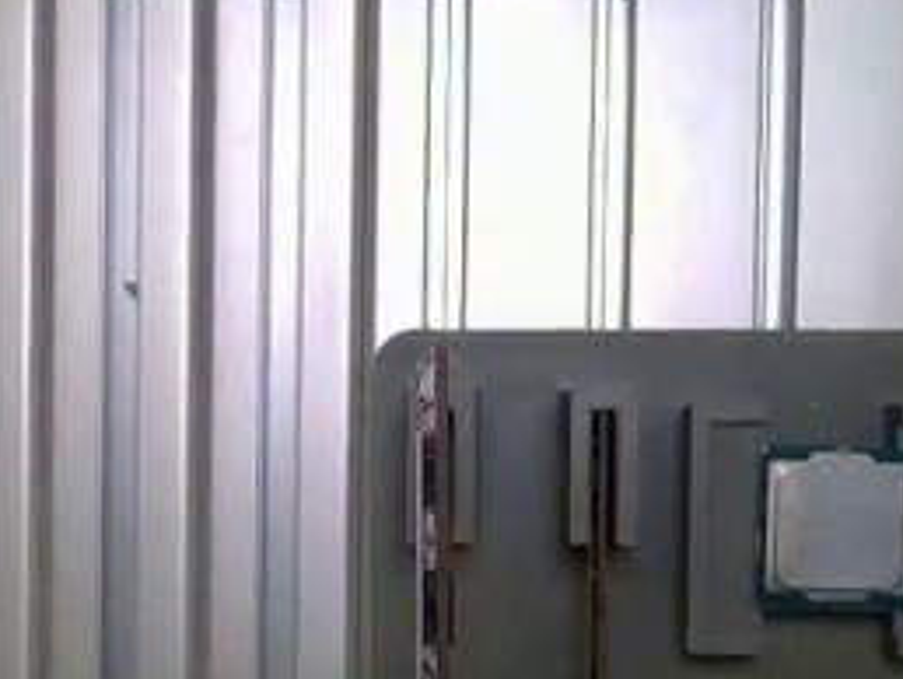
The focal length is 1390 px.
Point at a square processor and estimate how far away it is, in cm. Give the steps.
Location: (841, 512)
Edges: (841, 449), (841, 610)
Size in pixels = 610 - 449 = 161 px
Physical size ~ 3.6 cm
Depth = focal length * physical size / size in pixels = 1390 * 3.6 / 161 = 31.1 cm
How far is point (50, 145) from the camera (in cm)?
34.0
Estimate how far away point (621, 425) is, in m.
0.300
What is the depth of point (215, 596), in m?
0.339
